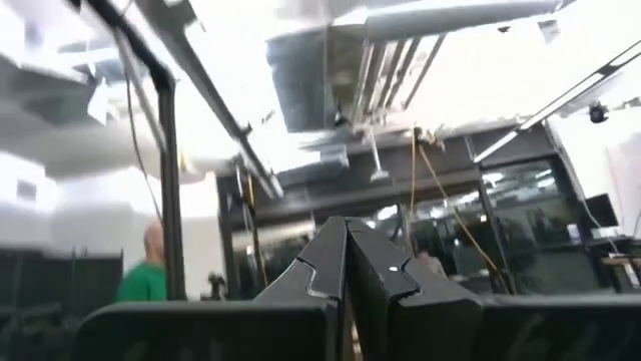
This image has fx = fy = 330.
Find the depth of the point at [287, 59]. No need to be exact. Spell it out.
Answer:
two hundred twenty-three centimetres
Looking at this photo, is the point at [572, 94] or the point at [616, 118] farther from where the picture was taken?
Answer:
the point at [616, 118]
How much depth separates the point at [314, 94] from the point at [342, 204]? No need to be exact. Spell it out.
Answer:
two hundred three centimetres
